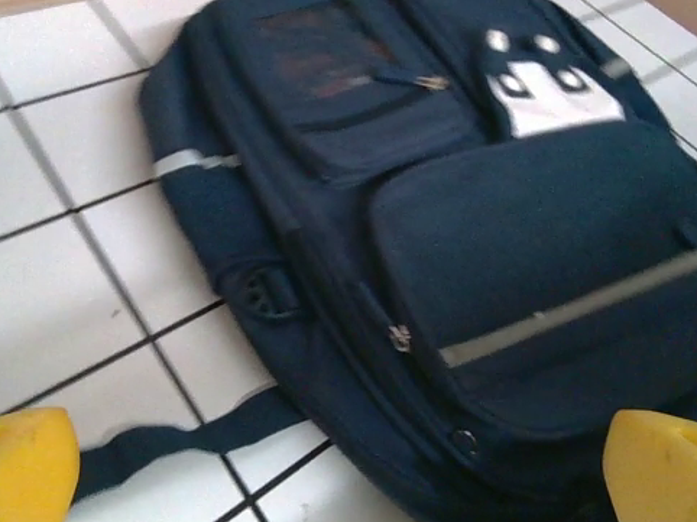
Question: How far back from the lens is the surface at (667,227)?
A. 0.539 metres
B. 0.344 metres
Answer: B

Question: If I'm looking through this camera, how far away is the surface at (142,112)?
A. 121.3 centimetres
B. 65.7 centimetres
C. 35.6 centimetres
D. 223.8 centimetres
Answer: C

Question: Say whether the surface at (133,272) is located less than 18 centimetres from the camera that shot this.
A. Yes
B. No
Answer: B

